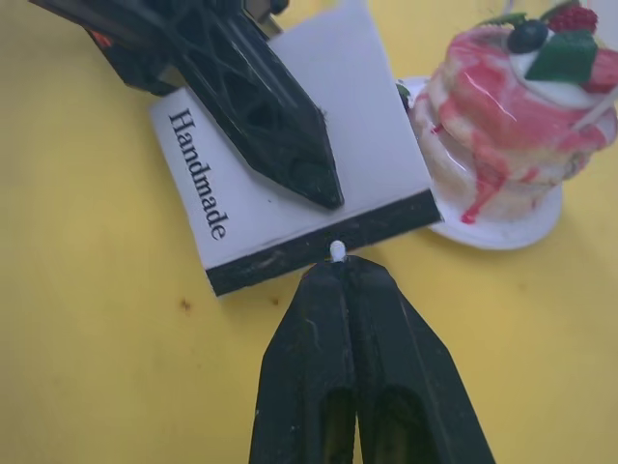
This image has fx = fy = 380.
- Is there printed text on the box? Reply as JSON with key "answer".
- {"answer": "yes"}
- Compute the depth of the match near <336, 250> in camera coordinates. Answer in a sentence.
- The camera sees the match near <336, 250> at a depth of 107 millimetres.
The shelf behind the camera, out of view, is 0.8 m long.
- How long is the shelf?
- 0.8 m
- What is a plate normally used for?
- A plate is normally used for holding or serving food.
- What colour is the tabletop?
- The tabletop is yellow.
